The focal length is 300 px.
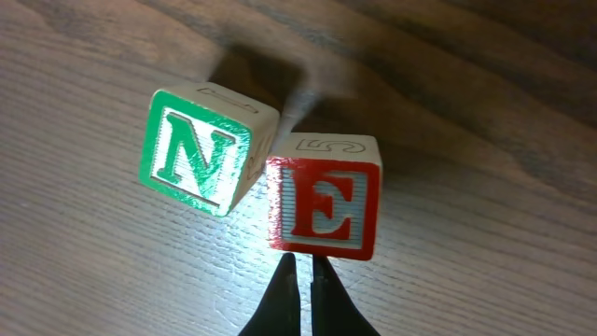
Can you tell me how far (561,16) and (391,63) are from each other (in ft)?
0.15

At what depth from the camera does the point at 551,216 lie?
100 millimetres

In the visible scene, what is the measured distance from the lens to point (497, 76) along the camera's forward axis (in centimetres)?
9.0

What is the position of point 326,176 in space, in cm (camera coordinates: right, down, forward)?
(0.8, 0.3, 7.8)

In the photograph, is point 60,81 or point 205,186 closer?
point 205,186

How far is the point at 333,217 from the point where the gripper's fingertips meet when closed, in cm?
2.7

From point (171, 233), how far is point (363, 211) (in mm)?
90

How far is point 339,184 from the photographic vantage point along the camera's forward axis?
7.8cm

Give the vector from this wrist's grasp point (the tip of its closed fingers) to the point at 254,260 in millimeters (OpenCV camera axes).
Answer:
(-17, 5, 33)

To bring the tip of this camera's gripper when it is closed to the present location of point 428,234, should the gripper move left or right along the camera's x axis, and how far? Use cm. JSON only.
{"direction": "right", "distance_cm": 4.9}

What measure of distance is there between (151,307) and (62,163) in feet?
0.26

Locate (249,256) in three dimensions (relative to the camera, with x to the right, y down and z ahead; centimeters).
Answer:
(-1.9, 3.8, 12.7)

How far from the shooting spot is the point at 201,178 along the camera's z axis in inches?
3.35

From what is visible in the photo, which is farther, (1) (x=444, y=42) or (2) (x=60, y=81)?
(2) (x=60, y=81)

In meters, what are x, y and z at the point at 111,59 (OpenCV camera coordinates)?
(-0.068, -0.040, 0.111)

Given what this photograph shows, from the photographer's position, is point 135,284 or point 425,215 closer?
point 425,215

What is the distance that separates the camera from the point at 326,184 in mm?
78

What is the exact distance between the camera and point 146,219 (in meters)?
0.13

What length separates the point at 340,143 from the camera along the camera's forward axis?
9.1 cm

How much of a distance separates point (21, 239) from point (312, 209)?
15.9 cm

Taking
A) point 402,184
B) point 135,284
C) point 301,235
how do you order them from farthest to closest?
point 135,284
point 402,184
point 301,235

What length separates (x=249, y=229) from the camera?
0.12 meters

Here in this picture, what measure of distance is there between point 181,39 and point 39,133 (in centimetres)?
7.9

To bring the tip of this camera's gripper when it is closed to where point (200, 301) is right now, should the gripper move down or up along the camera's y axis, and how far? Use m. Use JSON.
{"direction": "down", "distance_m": 0.028}

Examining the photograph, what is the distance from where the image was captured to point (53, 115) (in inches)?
4.85

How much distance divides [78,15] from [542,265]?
18.8 centimetres

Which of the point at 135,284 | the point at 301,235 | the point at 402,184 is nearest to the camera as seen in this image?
the point at 301,235
